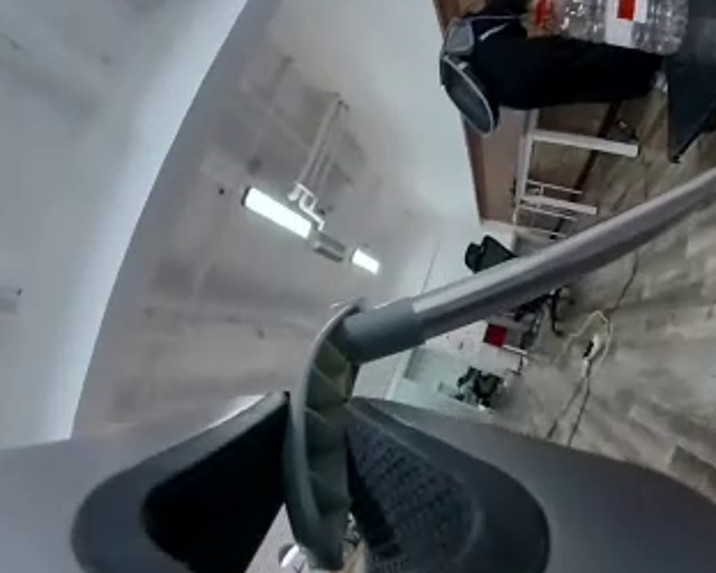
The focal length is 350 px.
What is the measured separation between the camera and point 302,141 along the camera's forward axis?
1436.7cm

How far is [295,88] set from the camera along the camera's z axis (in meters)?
12.802

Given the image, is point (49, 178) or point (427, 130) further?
point (427, 130)

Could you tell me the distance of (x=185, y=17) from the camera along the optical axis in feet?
20.769

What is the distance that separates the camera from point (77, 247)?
241.23 inches

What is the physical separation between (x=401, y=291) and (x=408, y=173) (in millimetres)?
9363

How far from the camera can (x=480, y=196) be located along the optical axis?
19576 mm

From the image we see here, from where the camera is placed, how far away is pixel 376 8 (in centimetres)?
813.7

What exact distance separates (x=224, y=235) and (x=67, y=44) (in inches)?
345.51

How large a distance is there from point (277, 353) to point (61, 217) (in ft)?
48.013

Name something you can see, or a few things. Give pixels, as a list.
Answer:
- grip [321, 413]
- long grey pole [666, 215]

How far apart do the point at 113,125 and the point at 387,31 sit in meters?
8.393

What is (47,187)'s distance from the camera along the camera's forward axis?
21.991 ft

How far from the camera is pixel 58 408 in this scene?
568.4cm

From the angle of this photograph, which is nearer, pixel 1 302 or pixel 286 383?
pixel 1 302

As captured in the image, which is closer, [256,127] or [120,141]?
[120,141]

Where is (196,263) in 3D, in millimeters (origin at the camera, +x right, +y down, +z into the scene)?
(-6183, -767, 12510)

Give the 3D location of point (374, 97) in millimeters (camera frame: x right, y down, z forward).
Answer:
(796, -7615, 12842)
